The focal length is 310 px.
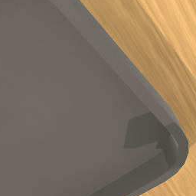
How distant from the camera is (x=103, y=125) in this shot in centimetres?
12.5

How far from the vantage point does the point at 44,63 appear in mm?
109

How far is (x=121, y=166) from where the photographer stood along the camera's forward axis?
0.138 m

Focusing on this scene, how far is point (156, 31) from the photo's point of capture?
0.110 metres

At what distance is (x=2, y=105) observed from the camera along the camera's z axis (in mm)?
116
